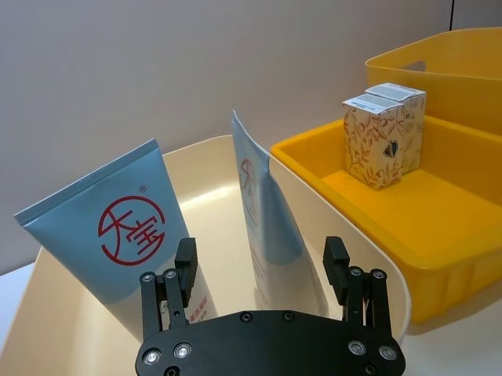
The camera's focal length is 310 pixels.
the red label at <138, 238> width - 3.5 centimetres.
